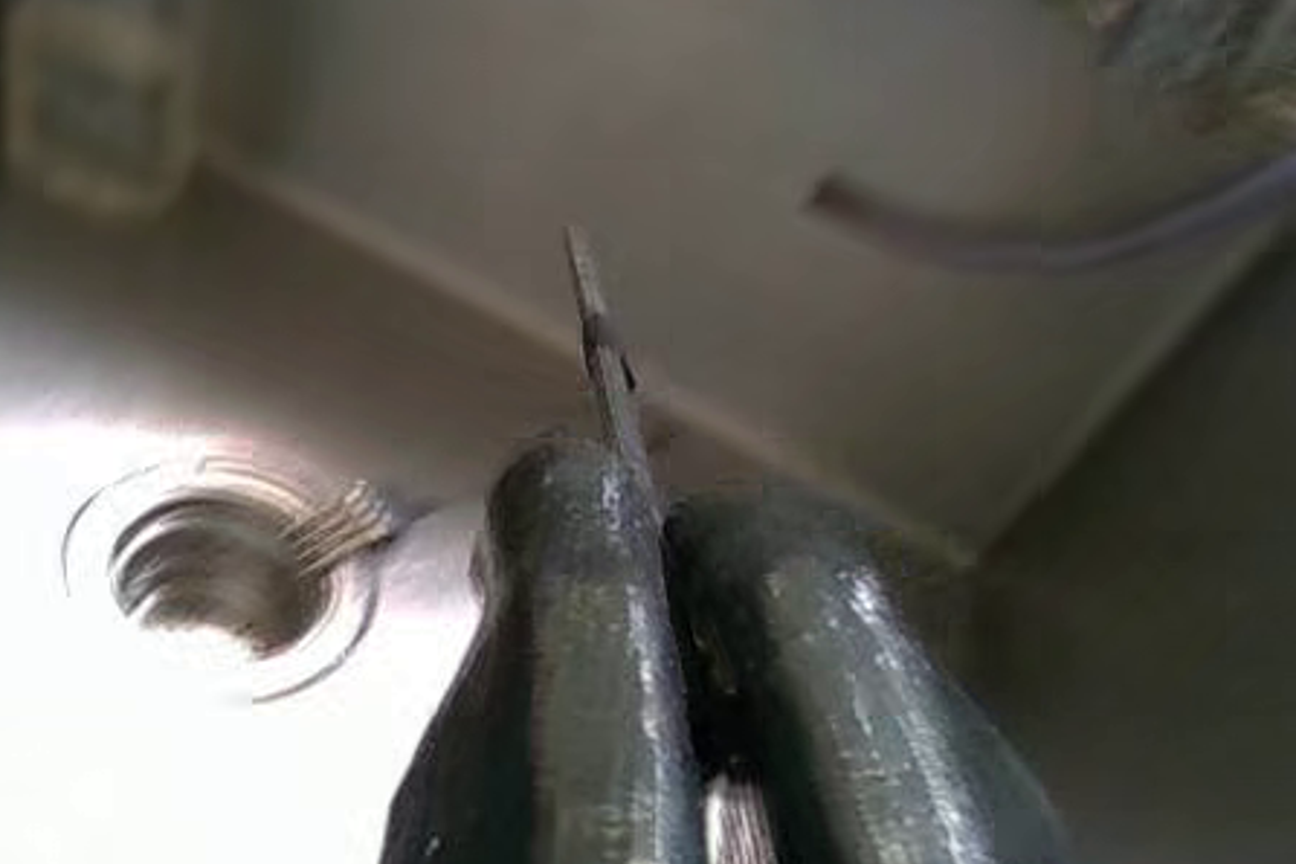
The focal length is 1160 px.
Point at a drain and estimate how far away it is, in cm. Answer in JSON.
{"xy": [184, 549], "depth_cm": 42.5}
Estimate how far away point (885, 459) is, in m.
0.504
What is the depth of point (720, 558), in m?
0.078
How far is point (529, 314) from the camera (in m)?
0.540
